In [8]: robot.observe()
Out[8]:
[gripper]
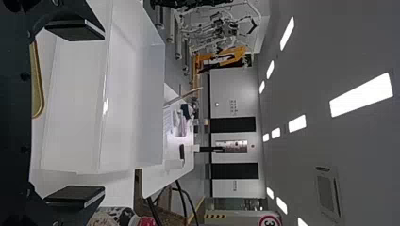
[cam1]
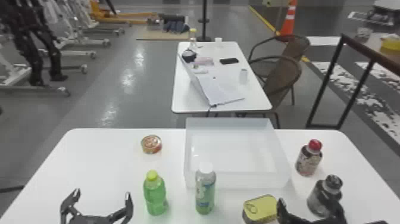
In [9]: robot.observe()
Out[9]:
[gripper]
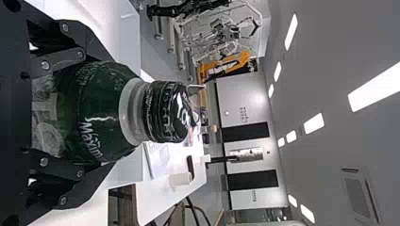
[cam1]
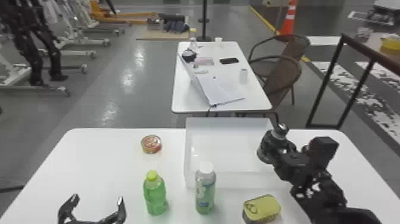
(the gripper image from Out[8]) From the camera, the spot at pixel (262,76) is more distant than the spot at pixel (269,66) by 1.5 meters.
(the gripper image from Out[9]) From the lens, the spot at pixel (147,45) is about 2.8 meters away.
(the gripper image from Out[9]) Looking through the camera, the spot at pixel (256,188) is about 9.5 meters away.
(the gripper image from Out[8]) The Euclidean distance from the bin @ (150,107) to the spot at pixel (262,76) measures 9.6 meters.
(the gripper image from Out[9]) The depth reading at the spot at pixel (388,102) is 2.3 meters.
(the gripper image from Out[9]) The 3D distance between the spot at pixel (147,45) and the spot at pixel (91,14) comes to 2.6 meters.
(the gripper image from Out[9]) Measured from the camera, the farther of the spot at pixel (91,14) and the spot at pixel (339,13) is the spot at pixel (339,13).
